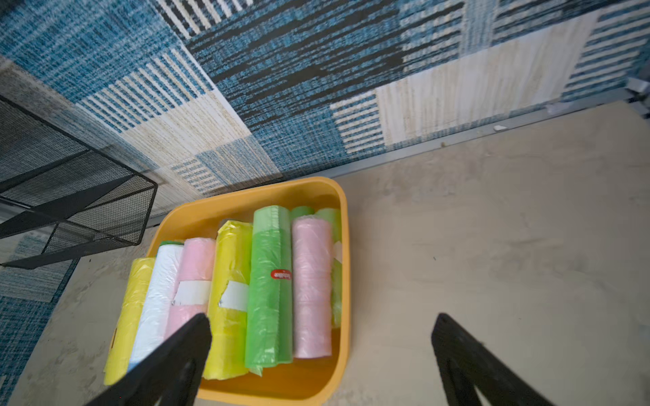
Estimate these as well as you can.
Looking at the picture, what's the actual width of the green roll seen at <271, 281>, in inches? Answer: About 1.7 in
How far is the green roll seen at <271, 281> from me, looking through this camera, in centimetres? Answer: About 22.8 cm
